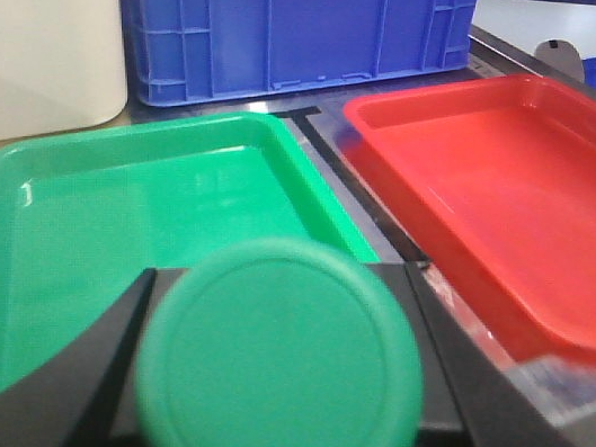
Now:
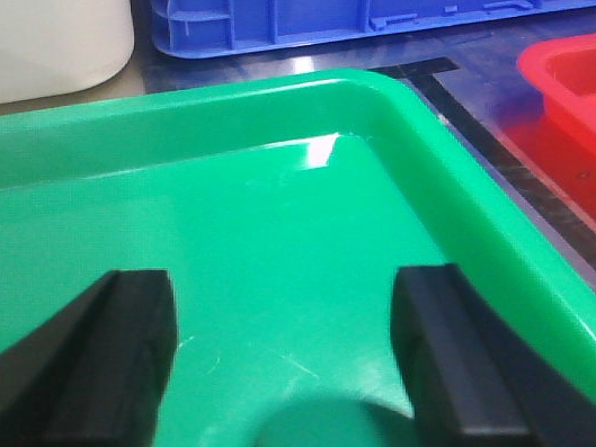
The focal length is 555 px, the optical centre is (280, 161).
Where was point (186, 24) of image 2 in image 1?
[159, 86]
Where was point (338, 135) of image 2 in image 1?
[243, 147]
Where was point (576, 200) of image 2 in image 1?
[362, 178]
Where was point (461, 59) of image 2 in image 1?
[324, 107]
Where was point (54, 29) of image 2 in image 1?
[85, 90]
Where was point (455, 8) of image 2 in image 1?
[324, 77]
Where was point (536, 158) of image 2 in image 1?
[349, 159]
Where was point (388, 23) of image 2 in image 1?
[282, 85]
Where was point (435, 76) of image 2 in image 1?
[307, 116]
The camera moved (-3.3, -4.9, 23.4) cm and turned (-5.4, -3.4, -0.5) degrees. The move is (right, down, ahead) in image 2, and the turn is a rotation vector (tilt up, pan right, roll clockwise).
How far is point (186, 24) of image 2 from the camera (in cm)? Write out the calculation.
Same point in image 1: (159, 86)
Lens distortion: small
Without the rotation = (159, 86) rotated by (5.4, 3.4, 0.5) degrees = (192, 32)
Disparity in y = 32 − 24 = 8 px, too small to triangulate
Estimated depth ≈ 34.0 cm
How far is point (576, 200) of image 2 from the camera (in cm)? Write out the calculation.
Same point in image 1: (362, 178)
Lens distortion: small
Without the rotation = (362, 178) rotated by (5.4, 3.4, 0.5) degrees = (396, 126)
Disparity in x = 396 − 576 = -180 px
Pixels from centre = 396 − 280 = 116 px
Depth = (focal length × move right − pixels from centre × move ahead) ÷ disparity = (555 × (-3.3) − 116 × 23.4) ÷ (-180) = (-1831.5 − 2714.4) ÷ (-180) = -4545.9 ÷ (-180) = 25.3 cm
